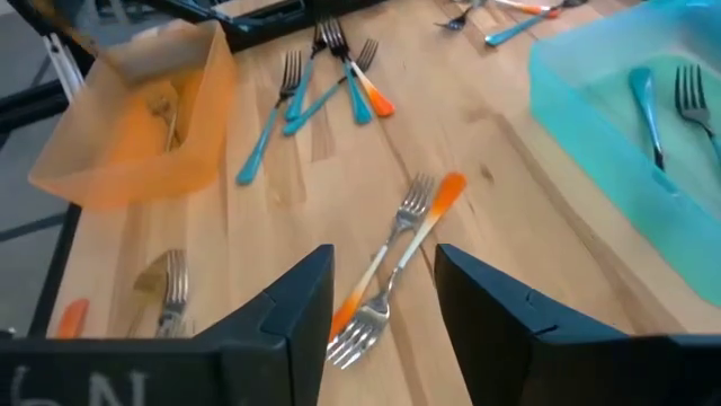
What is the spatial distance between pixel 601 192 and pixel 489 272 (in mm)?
283

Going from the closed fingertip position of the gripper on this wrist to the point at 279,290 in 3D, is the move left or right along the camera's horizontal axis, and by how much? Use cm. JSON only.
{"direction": "left", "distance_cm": 2.6}

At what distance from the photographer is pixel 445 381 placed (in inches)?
9.95

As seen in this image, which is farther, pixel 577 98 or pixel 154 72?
pixel 154 72

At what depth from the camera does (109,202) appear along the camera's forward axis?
0.415 m

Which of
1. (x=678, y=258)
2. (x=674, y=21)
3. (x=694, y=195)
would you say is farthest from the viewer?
(x=674, y=21)

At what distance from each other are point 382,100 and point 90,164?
0.374 m

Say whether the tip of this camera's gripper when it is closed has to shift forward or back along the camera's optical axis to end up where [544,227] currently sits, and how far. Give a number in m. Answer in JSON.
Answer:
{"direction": "forward", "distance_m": 0.192}

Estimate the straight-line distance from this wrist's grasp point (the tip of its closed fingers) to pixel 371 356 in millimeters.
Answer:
191

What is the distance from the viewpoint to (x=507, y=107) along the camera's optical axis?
385 mm

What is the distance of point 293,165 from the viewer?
404 millimetres

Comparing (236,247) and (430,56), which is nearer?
(236,247)

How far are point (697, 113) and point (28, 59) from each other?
4.086 metres

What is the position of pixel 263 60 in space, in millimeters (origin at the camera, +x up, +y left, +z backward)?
(206, 142, -541)

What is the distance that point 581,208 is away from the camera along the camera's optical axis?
0.303 m

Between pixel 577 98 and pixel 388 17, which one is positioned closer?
pixel 577 98

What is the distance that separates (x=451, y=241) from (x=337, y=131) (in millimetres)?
188

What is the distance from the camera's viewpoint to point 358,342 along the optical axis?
11.01 inches

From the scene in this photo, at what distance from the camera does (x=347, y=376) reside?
0.880 feet

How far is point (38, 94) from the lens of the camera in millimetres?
525

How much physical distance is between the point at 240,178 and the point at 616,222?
359mm

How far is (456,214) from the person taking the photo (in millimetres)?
326

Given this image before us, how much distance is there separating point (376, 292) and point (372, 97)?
0.239 m

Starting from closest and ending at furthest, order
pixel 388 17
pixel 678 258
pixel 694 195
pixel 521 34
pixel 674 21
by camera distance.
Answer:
pixel 678 258
pixel 694 195
pixel 674 21
pixel 521 34
pixel 388 17

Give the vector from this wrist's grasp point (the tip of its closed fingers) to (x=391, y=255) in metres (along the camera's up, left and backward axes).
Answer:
(-0.029, -0.017, -0.207)

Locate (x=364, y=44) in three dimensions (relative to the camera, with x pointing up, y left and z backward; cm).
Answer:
(21.5, -0.8, -50.6)

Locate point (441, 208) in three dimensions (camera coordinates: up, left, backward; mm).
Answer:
(-7, -74, -331)
